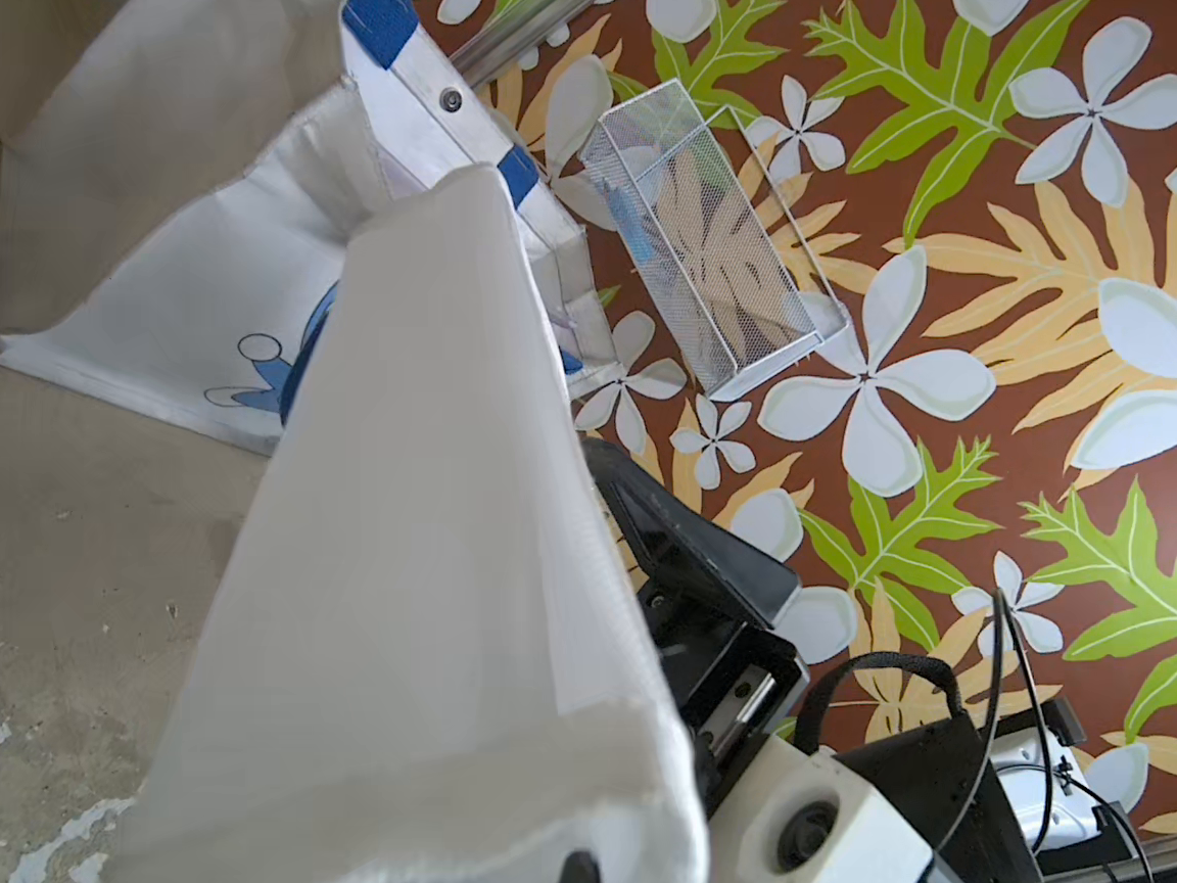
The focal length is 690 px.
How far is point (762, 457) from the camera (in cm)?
75.6
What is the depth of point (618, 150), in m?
0.700
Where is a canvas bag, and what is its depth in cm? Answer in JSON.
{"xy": [135, 252], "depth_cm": 33.0}
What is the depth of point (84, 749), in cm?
32.2
